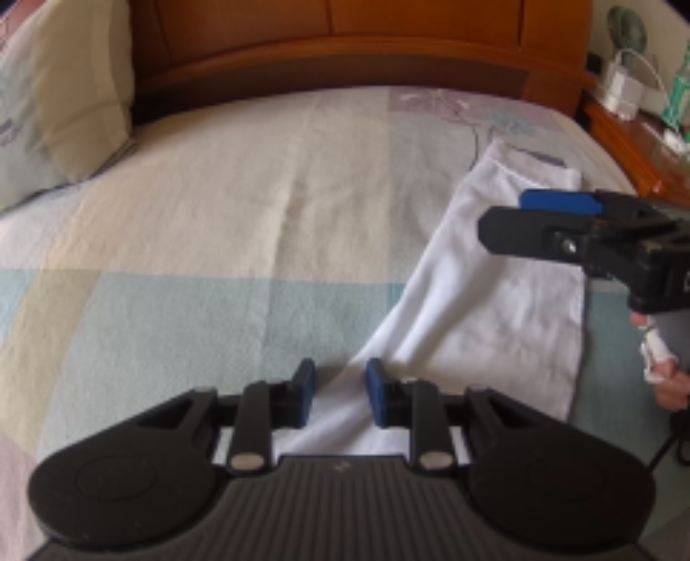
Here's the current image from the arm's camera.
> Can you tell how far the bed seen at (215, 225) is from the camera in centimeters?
Depth: 23.8 cm.
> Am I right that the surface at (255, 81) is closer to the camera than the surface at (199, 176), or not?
No
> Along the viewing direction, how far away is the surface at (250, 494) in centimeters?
5.0 cm.
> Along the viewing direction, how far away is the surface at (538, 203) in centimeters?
18.2 cm.
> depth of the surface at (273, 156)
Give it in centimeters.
Maybe 28.3 cm.
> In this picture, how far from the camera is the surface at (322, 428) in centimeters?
14.9 cm from the camera.
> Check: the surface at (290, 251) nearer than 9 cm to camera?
No
